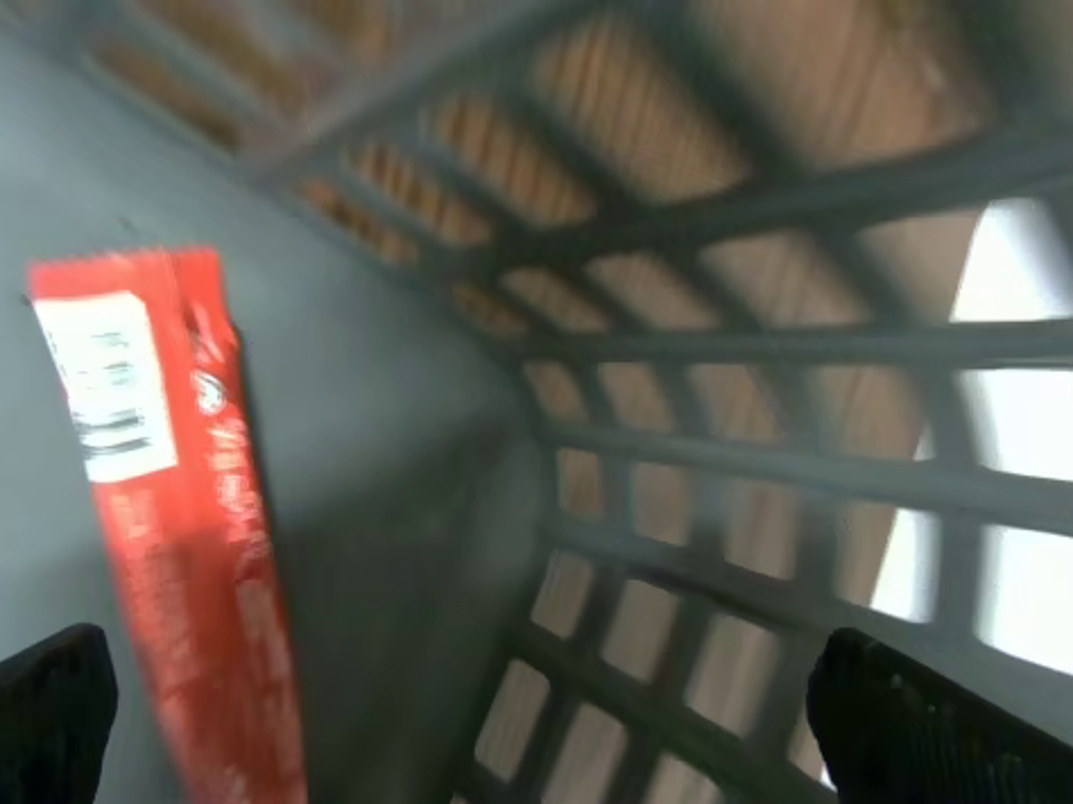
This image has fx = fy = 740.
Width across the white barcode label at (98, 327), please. 0.6 in
